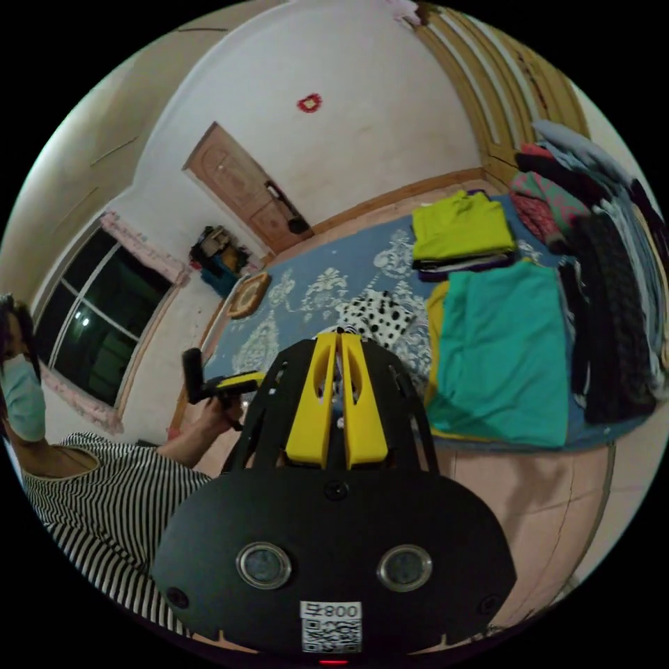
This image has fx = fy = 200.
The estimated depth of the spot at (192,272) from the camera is 299 cm.
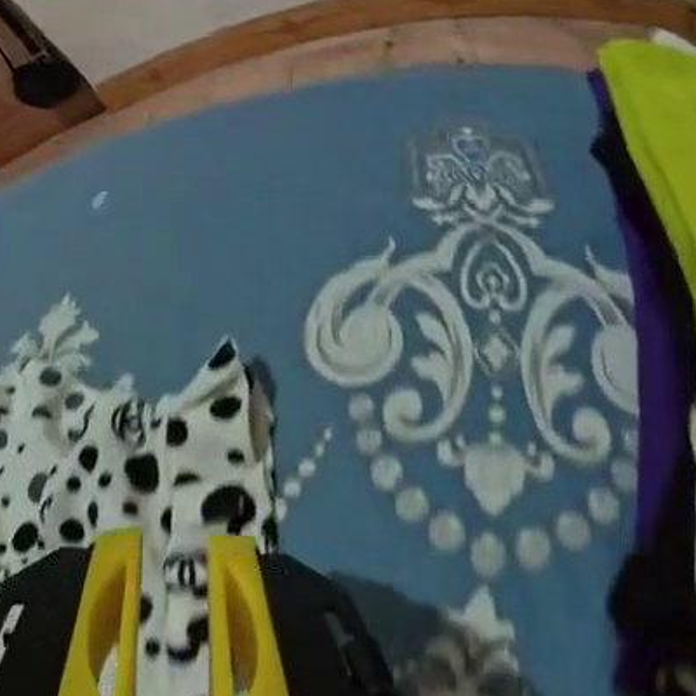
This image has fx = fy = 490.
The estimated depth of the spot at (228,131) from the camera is 52 cm.
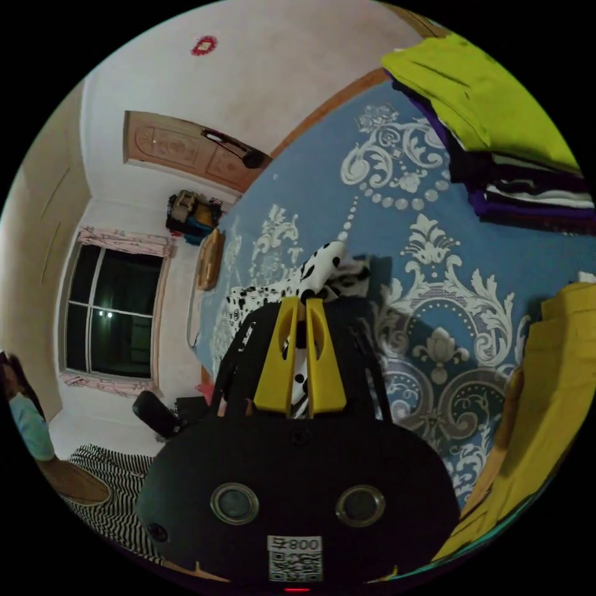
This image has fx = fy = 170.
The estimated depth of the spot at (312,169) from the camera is 37 cm.
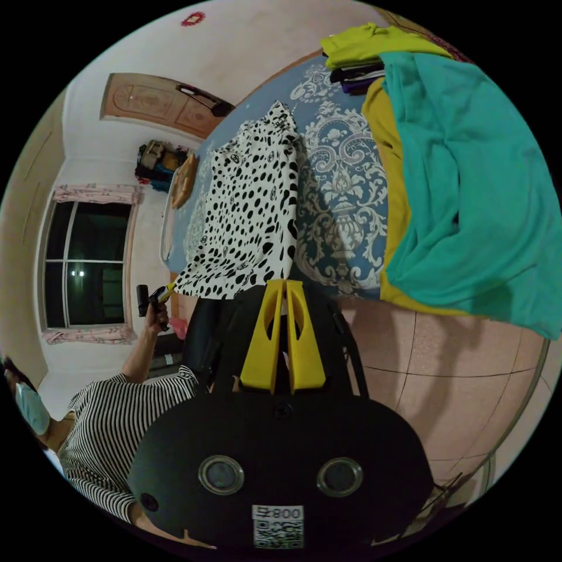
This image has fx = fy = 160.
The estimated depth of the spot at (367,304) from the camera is 76 cm.
